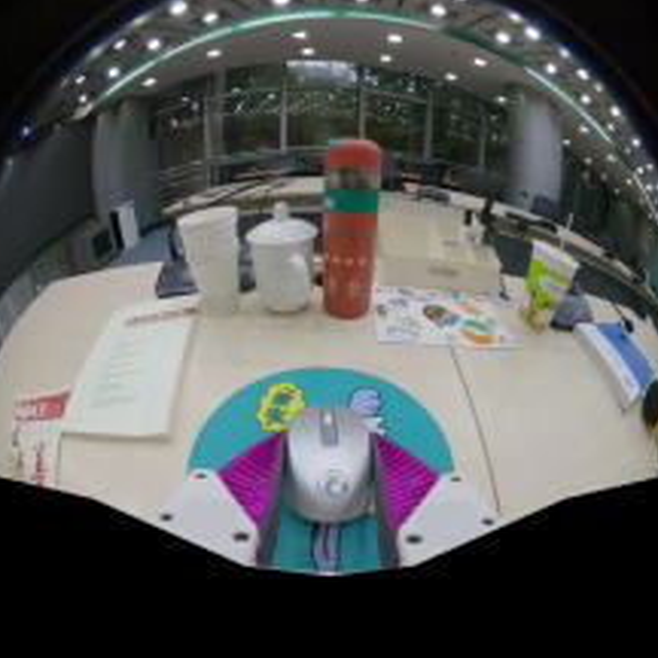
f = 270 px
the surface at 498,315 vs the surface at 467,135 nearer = The surface at 498,315
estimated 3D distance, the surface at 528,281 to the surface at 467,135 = 580.2 centimeters
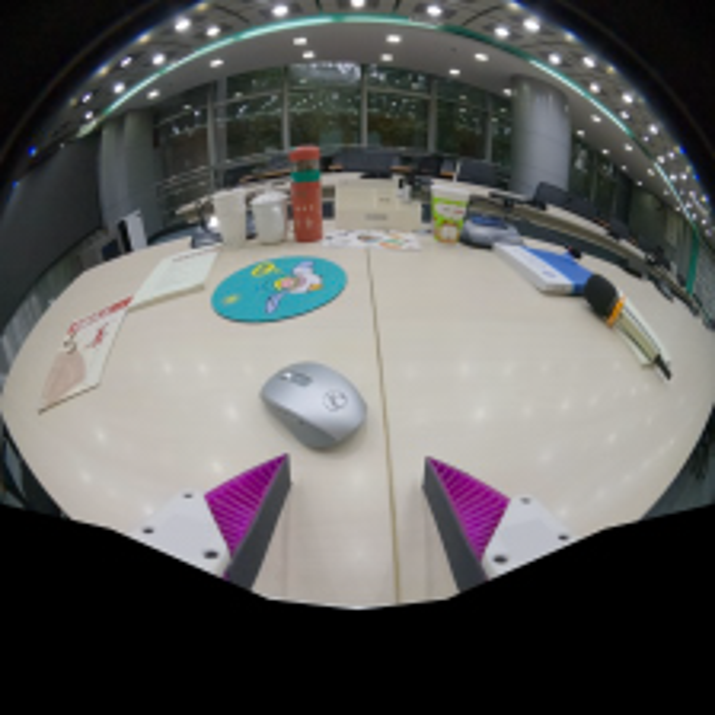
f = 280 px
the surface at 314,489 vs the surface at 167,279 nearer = The surface at 314,489
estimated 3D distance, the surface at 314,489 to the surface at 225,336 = 23.1 centimeters
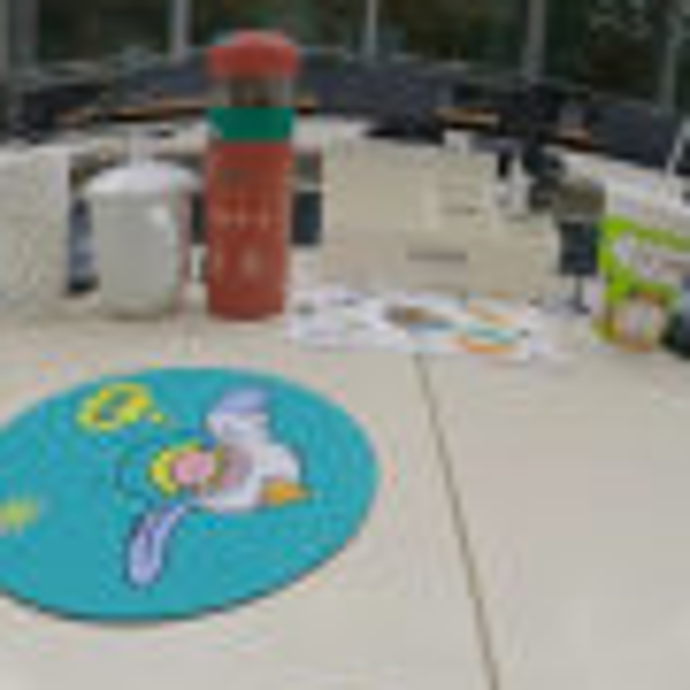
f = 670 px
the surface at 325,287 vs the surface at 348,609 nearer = The surface at 348,609
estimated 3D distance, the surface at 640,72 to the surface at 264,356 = 596.9 centimeters
